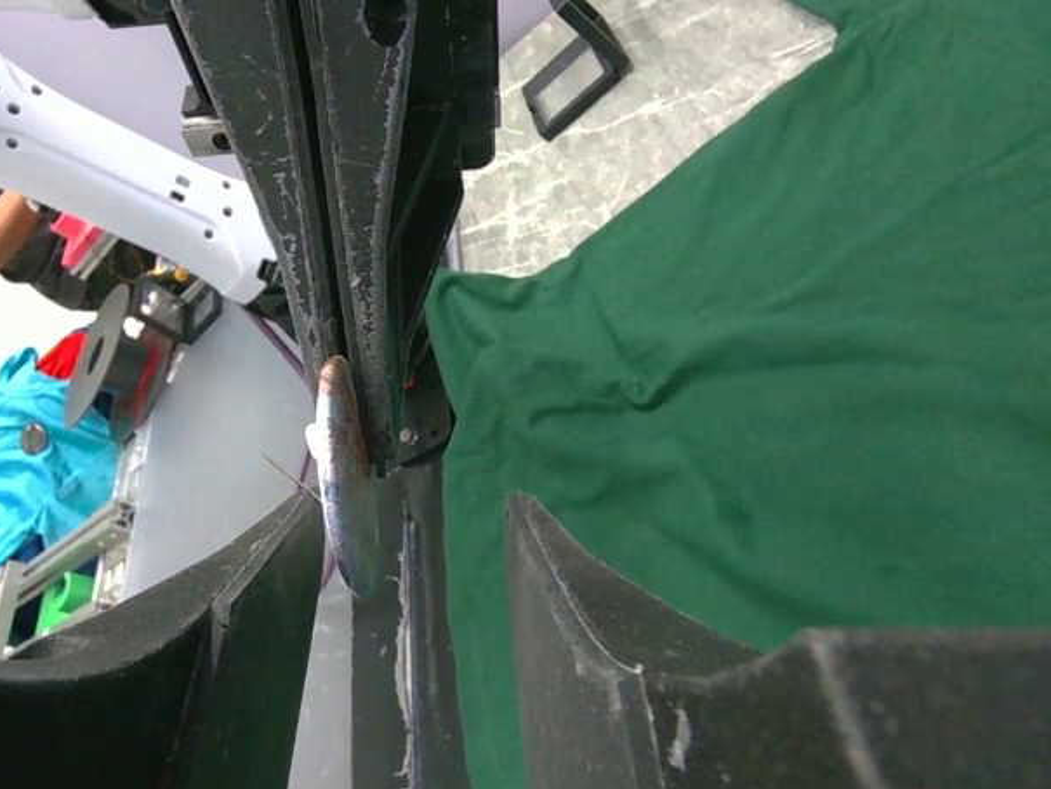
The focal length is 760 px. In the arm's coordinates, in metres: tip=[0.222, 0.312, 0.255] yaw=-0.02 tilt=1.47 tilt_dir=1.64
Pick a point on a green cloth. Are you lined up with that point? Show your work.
Green cloth: pixel (812, 391)
Where the gripper would land if it went straight down: (410, 508)
Error right in the image ≈ 0.025 m
Error up in the image ≈ 0.134 m
Image right, in the arm's axes = (cos(yaw), sin(yaw)) = (cos(-0.02), sin(-0.02)) = (1.000, -0.020)
Image up, in the arm's axes = (-sin(yaw), cos(yaw)) = (0.020, 1.000)
Move = error right × image right + error up × image up = 0.025 × (1.000, -0.020) + 0.134 × (0.020, 1.000) = (0.028, 0.134) m
New position = tip + move = (0.222, 0.312) + (0.028, 0.134) = (0.250, 0.446) m
Distance to move = √(0.028² + 0.134²) = 0.137 m
Lined up (within 0.02 m)? 0.137 ≥ 0.02, so no
